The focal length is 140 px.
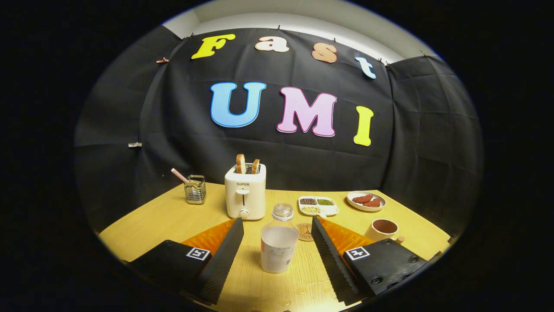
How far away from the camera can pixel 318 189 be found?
2.749ft

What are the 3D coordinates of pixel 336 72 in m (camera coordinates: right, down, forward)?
(0.389, -0.719, 0.750)

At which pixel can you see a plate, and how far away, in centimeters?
[366,201], 55.1 centimeters

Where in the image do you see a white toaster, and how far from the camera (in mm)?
(245, 190), 361 mm

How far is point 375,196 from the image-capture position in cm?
59.5

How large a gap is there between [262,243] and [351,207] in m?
0.496

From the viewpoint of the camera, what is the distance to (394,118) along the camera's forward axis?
2.890 feet

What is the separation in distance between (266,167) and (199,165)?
0.387 metres

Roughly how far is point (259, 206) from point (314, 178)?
1.652 feet

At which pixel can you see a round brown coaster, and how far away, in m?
(305, 232), 0.358 m

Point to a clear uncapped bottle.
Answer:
[279,242]

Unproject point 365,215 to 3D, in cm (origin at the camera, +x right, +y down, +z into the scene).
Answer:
(33.7, 24.5, 45.3)

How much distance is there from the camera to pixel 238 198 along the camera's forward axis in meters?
0.369

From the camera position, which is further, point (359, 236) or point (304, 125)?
point (304, 125)

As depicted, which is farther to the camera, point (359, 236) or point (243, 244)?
point (243, 244)

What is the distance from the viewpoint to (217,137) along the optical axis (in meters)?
0.699

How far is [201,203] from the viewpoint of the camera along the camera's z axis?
1.434ft

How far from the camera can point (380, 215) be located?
1.442 feet

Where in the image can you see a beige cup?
(382, 229)

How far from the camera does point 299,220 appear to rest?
16.89 inches

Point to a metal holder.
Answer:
(195,188)

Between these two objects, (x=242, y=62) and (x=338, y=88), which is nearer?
(x=242, y=62)

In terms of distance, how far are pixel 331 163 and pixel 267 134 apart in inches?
16.70
